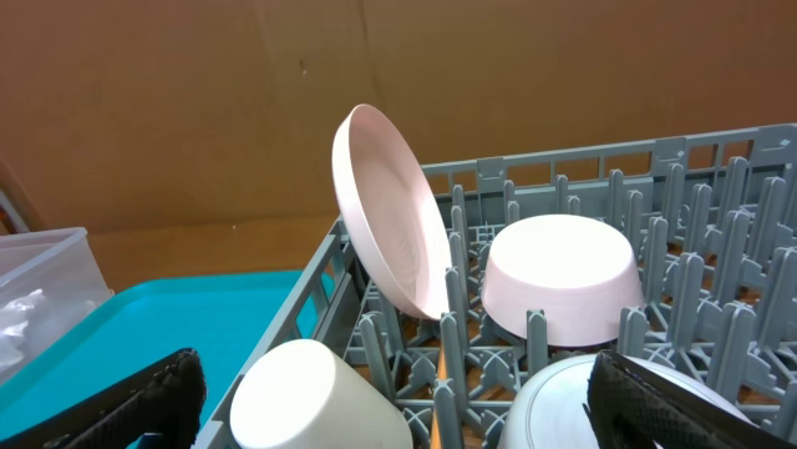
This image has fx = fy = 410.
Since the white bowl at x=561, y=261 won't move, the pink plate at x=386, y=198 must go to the right in the image to meet it.
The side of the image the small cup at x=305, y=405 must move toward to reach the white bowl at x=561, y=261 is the right.
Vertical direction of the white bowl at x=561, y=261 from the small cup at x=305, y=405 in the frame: up
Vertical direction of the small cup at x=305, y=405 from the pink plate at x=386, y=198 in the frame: down
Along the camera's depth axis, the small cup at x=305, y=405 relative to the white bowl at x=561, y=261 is closer.
